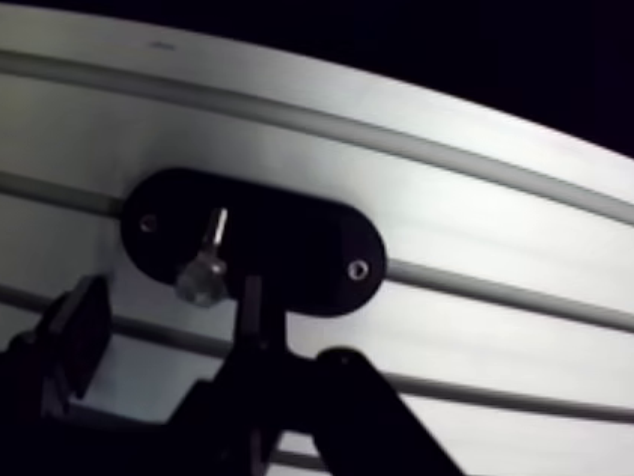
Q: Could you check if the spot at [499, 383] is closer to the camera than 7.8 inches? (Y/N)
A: N
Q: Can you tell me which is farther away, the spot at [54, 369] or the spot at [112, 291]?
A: the spot at [112, 291]
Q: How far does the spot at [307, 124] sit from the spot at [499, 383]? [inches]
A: around 5.7 inches
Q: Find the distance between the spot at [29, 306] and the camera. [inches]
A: around 9.1 inches
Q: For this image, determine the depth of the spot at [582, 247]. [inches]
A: around 9.4 inches
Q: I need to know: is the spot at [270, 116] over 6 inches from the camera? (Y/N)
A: Y
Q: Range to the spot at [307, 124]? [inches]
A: around 8.8 inches
